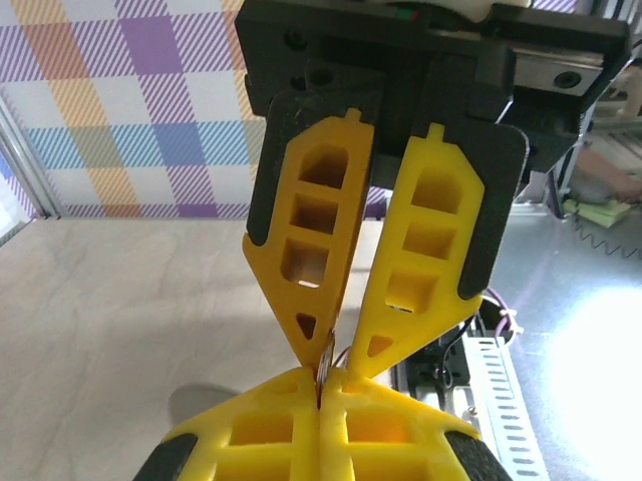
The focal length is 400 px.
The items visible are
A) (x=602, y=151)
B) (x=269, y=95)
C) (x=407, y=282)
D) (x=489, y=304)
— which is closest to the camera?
(x=407, y=282)

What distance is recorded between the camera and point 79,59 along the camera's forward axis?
0.684 m

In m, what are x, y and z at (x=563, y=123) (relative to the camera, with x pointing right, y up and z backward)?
(0.071, 0.034, -0.112)

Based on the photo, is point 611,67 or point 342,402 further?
point 611,67

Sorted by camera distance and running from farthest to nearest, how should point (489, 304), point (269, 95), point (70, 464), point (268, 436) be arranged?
point (489, 304) → point (70, 464) → point (269, 95) → point (268, 436)

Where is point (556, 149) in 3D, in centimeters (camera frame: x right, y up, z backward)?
(7.2, 2.7, -11.6)

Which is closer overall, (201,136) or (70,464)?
(70,464)

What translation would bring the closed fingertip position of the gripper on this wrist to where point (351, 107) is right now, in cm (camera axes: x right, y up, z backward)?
(0.8, 6.7, -0.1)

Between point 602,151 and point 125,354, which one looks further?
point 602,151

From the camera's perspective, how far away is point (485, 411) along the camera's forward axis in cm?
41.5

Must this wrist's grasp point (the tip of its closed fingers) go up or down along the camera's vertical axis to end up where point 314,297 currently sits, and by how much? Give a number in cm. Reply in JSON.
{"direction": "up", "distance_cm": 2.2}

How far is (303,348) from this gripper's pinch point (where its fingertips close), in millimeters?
11

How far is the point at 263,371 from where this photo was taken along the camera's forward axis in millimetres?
475

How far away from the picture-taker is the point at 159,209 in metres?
0.859

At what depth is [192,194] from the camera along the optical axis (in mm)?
828

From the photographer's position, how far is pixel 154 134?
756mm

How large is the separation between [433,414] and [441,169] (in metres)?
0.051

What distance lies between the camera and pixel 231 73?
673mm

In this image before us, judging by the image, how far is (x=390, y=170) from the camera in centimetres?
13.4

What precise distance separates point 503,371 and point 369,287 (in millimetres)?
439

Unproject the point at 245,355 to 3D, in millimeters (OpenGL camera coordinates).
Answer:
(-88, -143, -496)

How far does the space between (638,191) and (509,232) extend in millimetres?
253

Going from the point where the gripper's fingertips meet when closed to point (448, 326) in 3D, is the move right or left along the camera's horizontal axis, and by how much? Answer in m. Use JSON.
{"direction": "right", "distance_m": 0.029}

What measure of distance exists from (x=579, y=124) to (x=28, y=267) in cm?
80.8

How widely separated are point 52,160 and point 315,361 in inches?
36.38

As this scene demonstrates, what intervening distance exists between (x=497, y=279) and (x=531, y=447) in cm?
24.7

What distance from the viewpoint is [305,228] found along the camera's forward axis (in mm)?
93
